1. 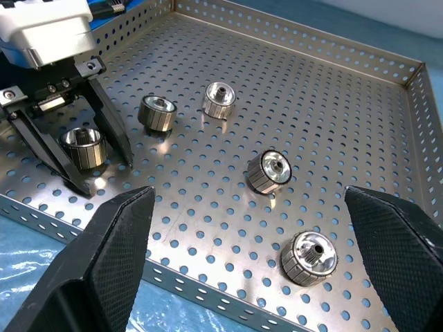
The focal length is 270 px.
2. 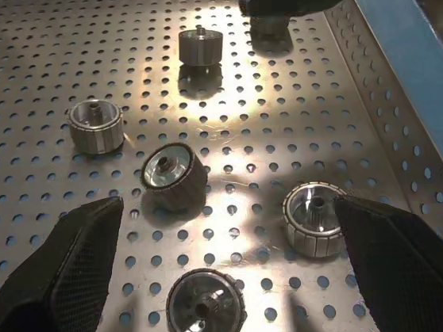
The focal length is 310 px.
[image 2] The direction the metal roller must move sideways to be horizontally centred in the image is right.
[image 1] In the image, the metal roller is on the right.
